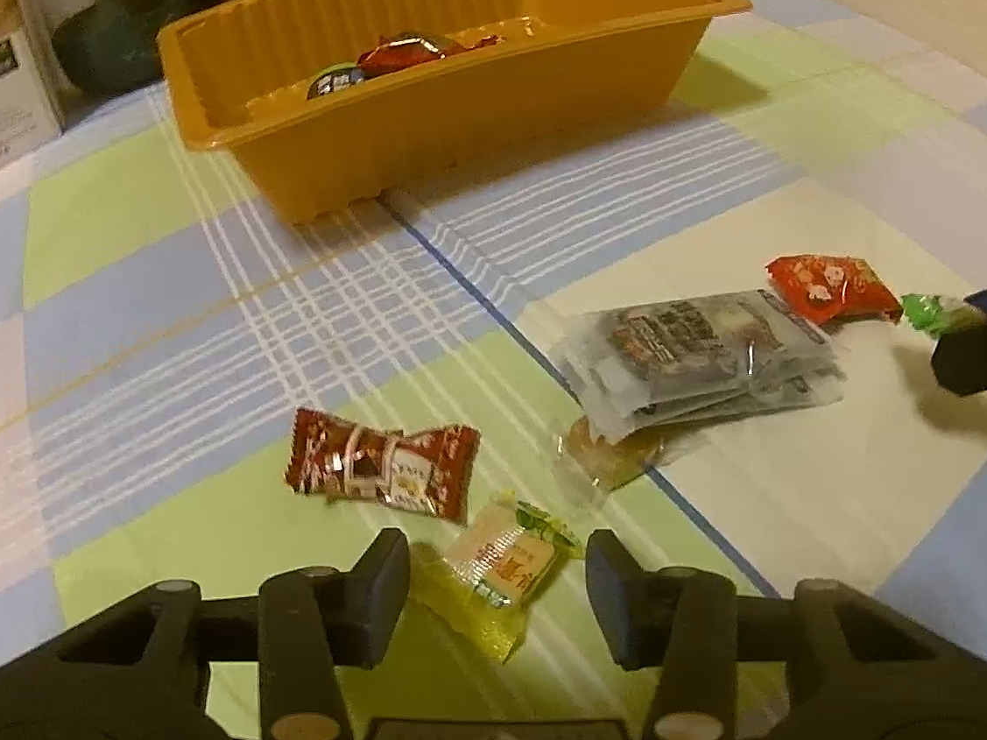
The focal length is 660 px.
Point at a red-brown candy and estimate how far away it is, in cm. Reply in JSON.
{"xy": [384, 466], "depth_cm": 18.3}
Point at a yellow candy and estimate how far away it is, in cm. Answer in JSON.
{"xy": [503, 571], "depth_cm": 16.1}
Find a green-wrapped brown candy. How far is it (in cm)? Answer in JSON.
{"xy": [923, 310], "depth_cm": 16.1}
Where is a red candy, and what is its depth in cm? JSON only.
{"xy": [827, 286], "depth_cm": 20.5}
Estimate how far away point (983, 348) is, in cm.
13.8
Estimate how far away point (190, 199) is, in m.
0.29
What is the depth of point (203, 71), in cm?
32.6
